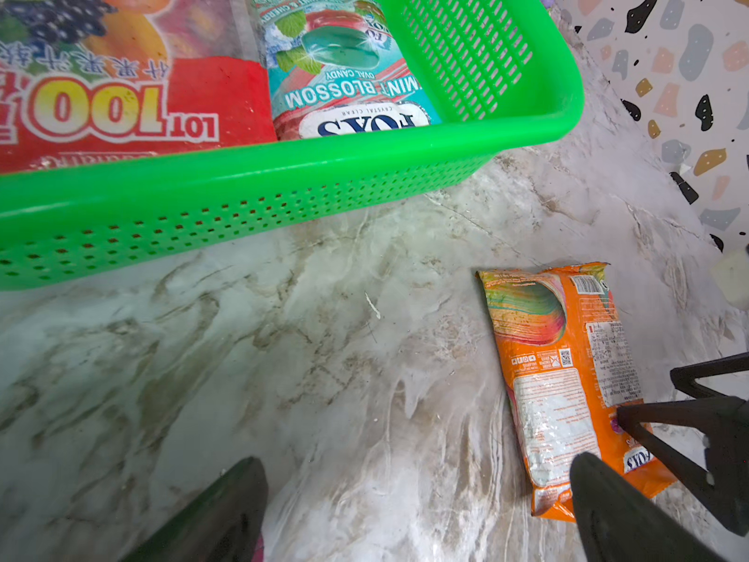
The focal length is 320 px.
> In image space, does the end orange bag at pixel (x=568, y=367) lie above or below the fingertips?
above
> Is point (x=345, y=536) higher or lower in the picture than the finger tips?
lower
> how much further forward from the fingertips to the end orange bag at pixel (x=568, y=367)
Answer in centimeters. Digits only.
11.5
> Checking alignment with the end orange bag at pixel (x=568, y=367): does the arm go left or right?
right
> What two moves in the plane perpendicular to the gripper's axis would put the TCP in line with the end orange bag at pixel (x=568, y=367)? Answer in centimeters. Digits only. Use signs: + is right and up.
(10.7, -5.7)
